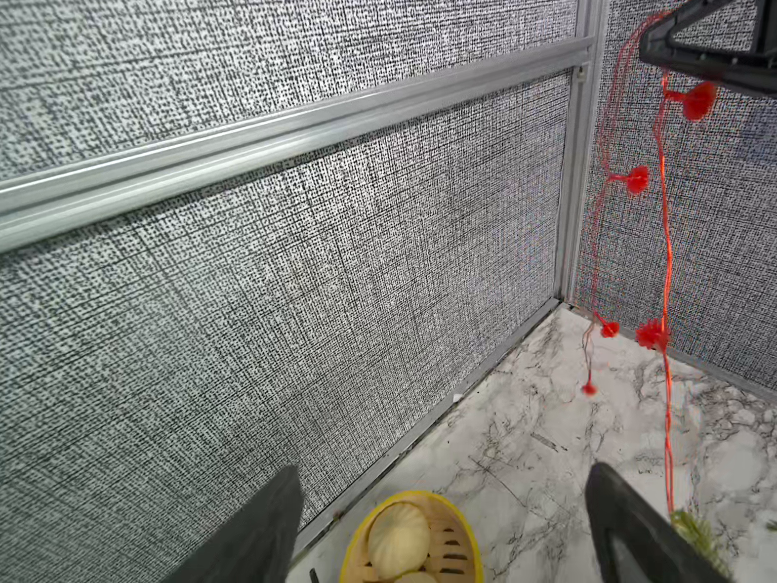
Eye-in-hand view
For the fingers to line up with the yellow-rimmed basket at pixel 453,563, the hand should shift 0.021 meters right.
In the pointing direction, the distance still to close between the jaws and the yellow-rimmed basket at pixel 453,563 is 0.155 meters.
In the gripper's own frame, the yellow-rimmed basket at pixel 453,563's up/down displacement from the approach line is 0.362 meters down.
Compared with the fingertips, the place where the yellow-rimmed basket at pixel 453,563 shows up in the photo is lower.
